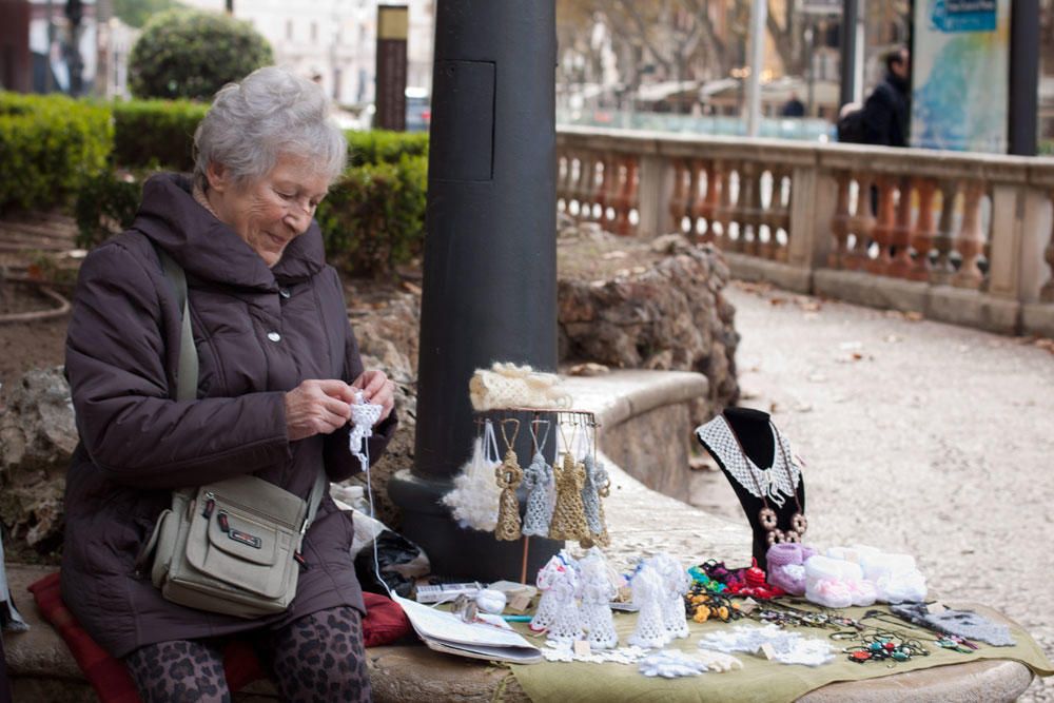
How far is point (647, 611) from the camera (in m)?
3.699
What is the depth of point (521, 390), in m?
3.818
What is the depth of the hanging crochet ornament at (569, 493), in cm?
372.3
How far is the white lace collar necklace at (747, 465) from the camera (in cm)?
423.0
